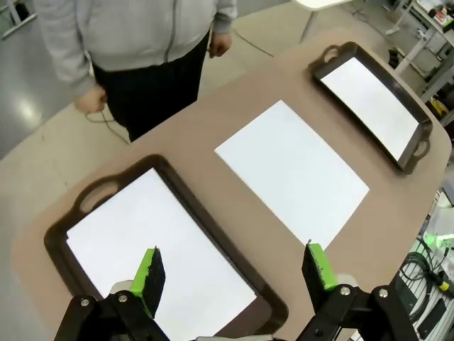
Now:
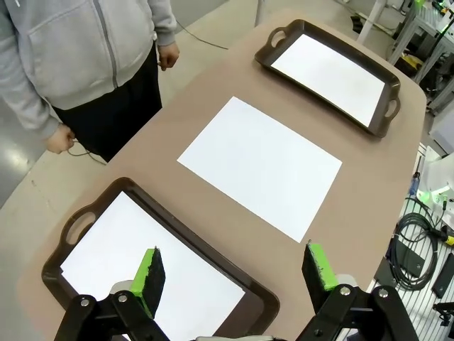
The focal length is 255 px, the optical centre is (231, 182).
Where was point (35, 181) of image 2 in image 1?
[45, 138]
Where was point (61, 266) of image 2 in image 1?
[67, 232]
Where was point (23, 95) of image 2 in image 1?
[68, 44]
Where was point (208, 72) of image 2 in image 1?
[258, 70]
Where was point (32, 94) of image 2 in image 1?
[78, 46]
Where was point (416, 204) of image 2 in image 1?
[420, 244]
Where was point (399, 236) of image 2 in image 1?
[400, 271]
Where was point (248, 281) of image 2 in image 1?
[261, 285]
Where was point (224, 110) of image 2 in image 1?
[269, 112]
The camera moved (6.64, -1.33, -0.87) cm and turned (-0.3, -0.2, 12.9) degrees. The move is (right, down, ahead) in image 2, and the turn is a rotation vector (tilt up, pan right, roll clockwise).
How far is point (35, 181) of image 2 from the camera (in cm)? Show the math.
Same point in image 1: (45, 138)
Lens distortion: too large to triangulate
Depth by eye ≈ 143.1 cm
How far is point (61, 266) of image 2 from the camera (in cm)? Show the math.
Same point in image 1: (67, 232)
Lens distortion: too large to triangulate
Depth by eye ≈ 42.4 cm
